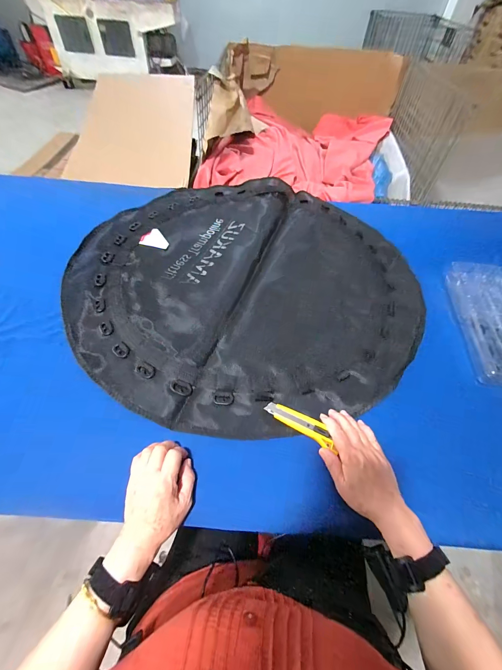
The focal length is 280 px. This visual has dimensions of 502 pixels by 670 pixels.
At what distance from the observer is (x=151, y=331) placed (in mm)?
623

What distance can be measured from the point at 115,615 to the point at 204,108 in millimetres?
1783

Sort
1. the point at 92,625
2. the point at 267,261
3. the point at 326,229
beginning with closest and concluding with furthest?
the point at 92,625
the point at 267,261
the point at 326,229

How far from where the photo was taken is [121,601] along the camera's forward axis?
0.350m

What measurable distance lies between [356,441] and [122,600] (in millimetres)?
394

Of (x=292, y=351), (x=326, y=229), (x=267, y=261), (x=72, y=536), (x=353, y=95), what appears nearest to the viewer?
(x=292, y=351)

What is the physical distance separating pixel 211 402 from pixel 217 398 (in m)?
0.015

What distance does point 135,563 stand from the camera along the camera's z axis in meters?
0.365

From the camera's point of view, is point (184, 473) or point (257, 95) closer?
point (184, 473)

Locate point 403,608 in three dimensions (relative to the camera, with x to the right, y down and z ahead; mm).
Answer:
(206, 370, 378)

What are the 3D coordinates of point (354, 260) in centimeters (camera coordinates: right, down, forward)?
(29.8, -21.5, 80.5)

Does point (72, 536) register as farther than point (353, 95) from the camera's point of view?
No

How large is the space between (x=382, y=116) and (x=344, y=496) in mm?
2547

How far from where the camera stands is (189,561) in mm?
507

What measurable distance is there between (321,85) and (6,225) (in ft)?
7.261

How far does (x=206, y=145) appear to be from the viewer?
143.4cm

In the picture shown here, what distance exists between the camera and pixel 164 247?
80.5 centimetres

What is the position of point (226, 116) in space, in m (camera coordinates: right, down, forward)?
(-0.124, -1.101, 1.410)

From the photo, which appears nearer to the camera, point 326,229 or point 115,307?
point 115,307

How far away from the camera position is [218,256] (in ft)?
2.584

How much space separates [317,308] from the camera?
27.58 inches

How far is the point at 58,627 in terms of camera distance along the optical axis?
1.073ft

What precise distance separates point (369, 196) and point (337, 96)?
1.090 metres
